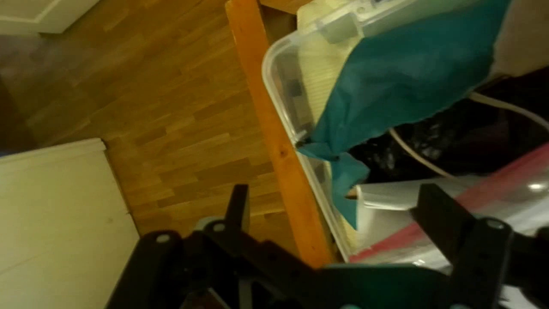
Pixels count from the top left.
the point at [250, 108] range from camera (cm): 164
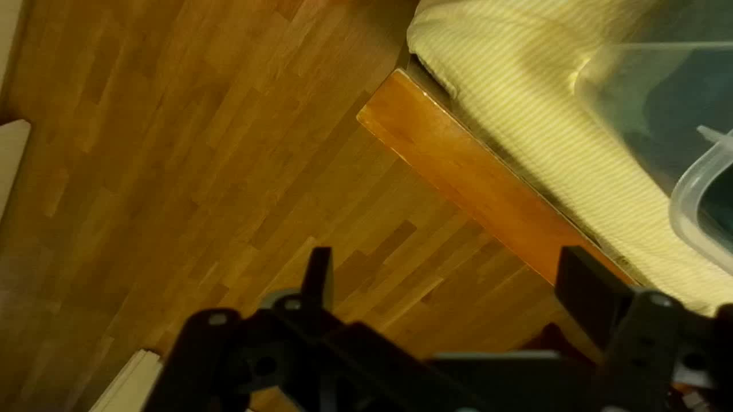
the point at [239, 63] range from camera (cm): 139
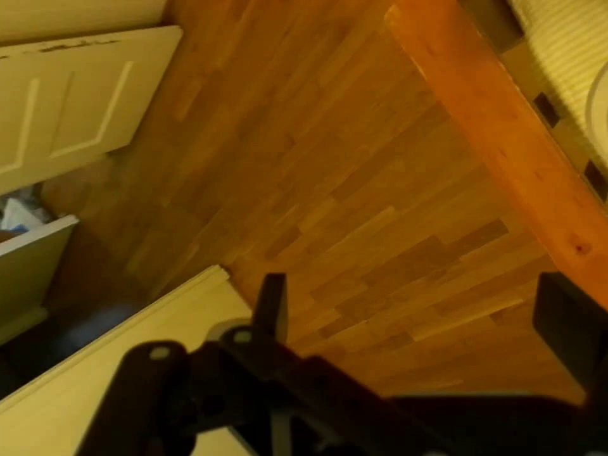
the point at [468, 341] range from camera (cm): 167
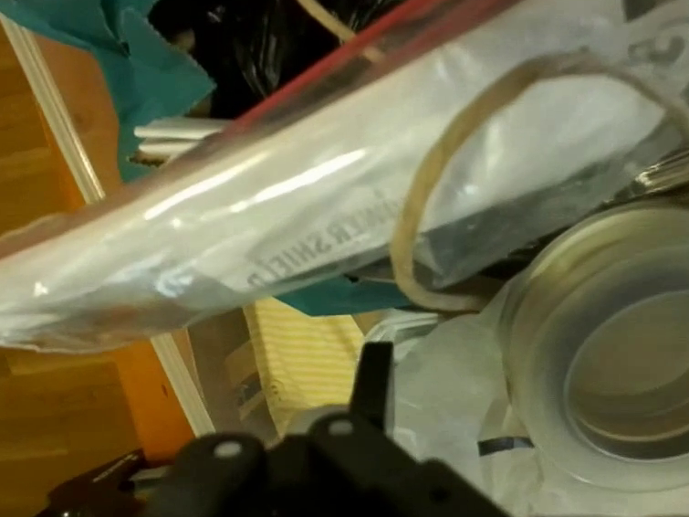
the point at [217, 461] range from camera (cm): 11
